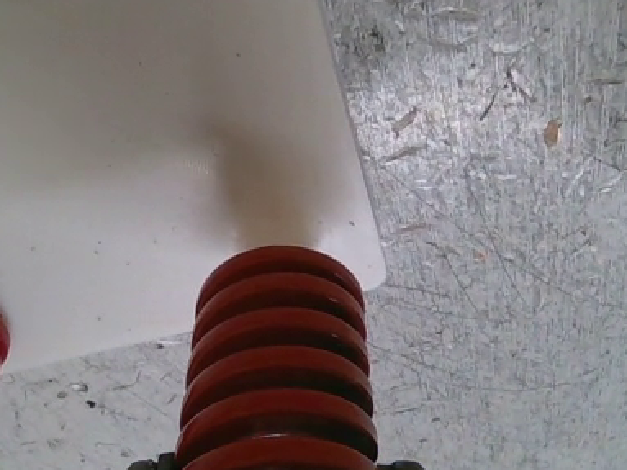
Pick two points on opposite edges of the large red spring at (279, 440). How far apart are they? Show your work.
Actual size ≈ 2.8 cm
Edge pixels: (182, 429), (376, 451)
Size in pixels = √((376 − 182)² + (451 − 429)²) = 195 px
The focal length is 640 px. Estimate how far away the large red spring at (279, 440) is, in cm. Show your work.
Distance = focal length × actual size / size in pixels = 640 × 2.8 / 195 = 9.2 cm
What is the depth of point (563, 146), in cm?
13.6
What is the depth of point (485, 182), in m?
0.14
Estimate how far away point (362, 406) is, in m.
0.10
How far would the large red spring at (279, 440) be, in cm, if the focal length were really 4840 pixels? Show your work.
Distance = focal length × actual size / size in pixels = 4840 × 2.8 / 195 = 69.5 cm
